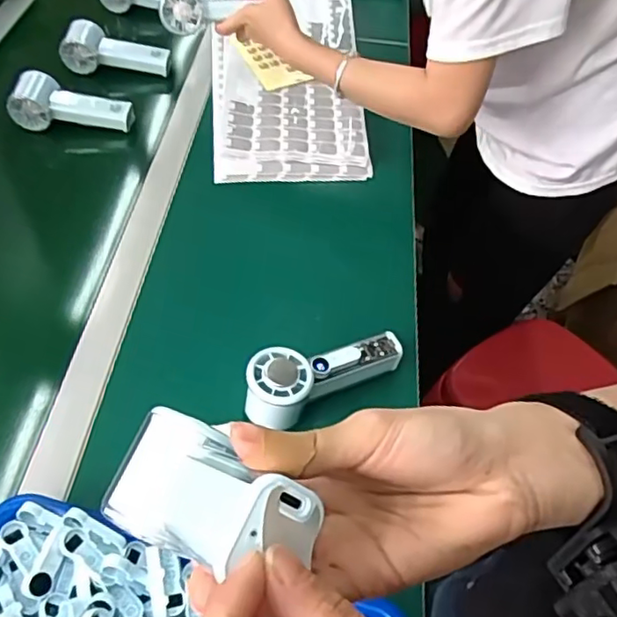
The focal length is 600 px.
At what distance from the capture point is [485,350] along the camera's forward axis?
99.5 cm

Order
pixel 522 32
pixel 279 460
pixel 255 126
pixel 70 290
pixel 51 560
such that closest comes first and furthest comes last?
pixel 279 460
pixel 51 560
pixel 522 32
pixel 255 126
pixel 70 290

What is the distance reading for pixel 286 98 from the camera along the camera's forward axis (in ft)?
2.803

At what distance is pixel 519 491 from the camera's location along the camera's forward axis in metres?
0.227

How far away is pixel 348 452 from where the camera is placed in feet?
0.711

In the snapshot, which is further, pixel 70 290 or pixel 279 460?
pixel 70 290

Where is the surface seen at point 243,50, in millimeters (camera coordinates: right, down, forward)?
(-98, -386, 902)

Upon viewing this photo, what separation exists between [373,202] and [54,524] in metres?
0.536

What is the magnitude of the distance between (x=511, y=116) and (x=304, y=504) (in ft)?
2.623

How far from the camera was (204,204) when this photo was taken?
2.517 feet

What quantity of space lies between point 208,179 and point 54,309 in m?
0.966

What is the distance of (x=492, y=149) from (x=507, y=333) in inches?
11.98

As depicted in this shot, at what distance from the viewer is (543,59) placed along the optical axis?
0.763 meters

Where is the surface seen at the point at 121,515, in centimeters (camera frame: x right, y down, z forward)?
(-8.8, 9.7, 28.3)

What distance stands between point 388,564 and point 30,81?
2.630ft

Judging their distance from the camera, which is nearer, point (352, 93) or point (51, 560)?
point (51, 560)

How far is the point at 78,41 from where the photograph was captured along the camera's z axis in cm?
87.4

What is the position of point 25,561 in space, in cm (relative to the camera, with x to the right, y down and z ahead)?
(-20.9, 18.6, 44.4)

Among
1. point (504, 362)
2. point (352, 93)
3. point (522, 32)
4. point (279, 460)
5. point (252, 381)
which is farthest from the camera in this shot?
point (504, 362)

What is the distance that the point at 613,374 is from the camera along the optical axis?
0.961 metres

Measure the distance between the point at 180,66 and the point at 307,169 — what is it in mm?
457

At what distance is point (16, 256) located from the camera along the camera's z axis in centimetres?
140.8

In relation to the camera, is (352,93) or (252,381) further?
(352,93)
